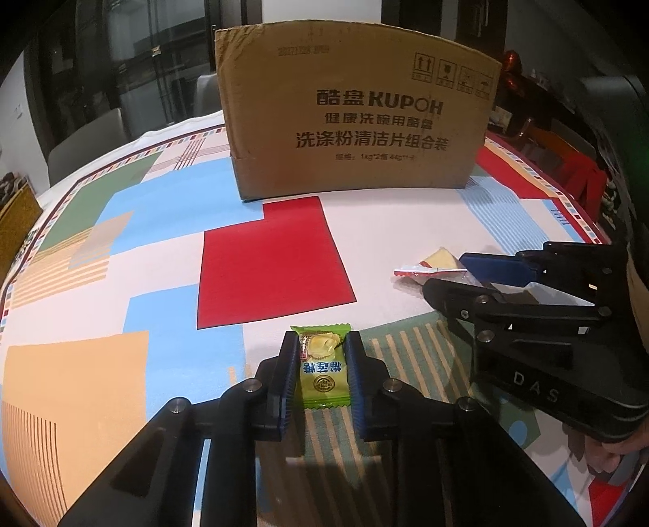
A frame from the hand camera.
Query: Tell me the distance between the camera and the spot at pixel (355,393).
Result: Close to 83 millimeters.
Query: In this picture, how far from the camera is the spot at pixel (127,238)?
Result: 186 millimeters or so.
Query: Range to the spot at pixel (313,158)?
Result: Roughly 184 millimeters.
